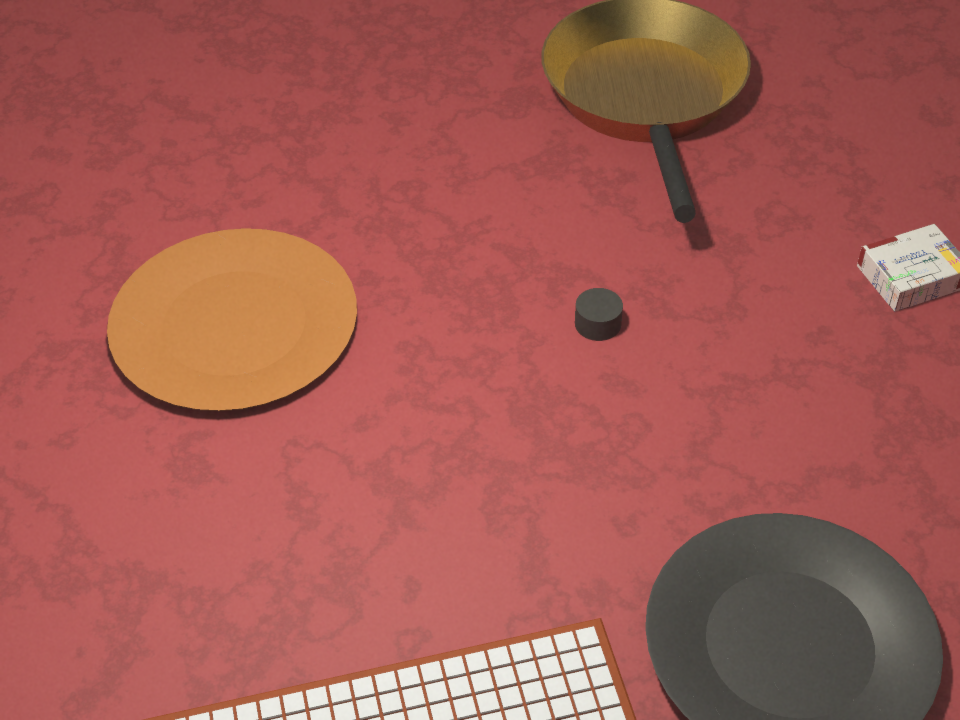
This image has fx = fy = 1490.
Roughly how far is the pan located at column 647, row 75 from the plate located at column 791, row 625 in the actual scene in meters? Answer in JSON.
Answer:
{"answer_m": 0.75}
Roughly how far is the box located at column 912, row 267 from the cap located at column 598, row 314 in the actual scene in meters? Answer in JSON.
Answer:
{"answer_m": 0.33}
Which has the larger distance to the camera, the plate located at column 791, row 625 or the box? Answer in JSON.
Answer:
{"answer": "box"}
